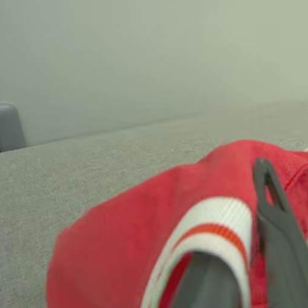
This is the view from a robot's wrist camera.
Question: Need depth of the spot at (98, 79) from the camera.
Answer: 61.6cm

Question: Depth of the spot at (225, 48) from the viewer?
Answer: 66.3cm

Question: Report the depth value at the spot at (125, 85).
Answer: 64.6cm

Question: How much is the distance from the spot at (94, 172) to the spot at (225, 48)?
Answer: 48.4cm

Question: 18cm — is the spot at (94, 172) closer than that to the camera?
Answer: no

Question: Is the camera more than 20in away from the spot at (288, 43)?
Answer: yes

